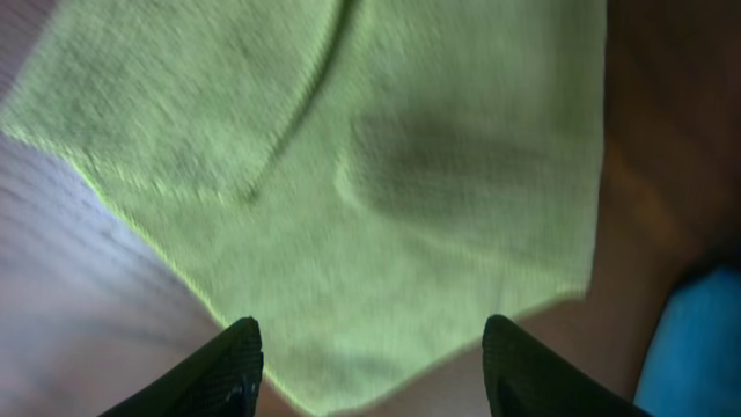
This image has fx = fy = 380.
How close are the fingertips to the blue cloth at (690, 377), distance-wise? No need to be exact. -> Around 21 centimeters, I'd say.
